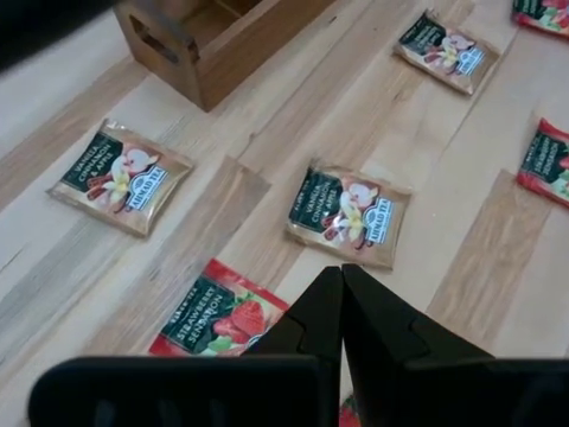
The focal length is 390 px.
### Find which of the spot at pixel (346, 401) and the spot at pixel (180, 136) lies farther from the camera. Use a full sentence.
Depth comparison of the spot at pixel (346, 401) and the spot at pixel (180, 136): the farther is the spot at pixel (180, 136).

### How far into the scene is the red sachet located at (217, 320), counting from the camera? (Unit: inches) Use a full sentence.
The red sachet located at (217, 320) lies at roughly 9.2 inches from the camera.

### From this vantage point, how far off is the spot at pixel (243, 190)? (Unit: inches) Use a full sentence.
Judging by eye, the spot at pixel (243, 190) is 10.6 inches from the camera.

### What depth does the camera see the spot at pixel (289, 202) at? (Unit: inches) Use a full sentence.
The camera is separated from the spot at pixel (289, 202) by 10.5 inches.

### Need depth of the spot at pixel (334, 230) from the camera. (Unit: inches) Use a full sentence.
The spot at pixel (334, 230) is at a depth of 10.1 inches.

### From where the camera sits, does the spot at pixel (71, 209) lie nearer than the spot at pixel (389, 63)?
Yep.

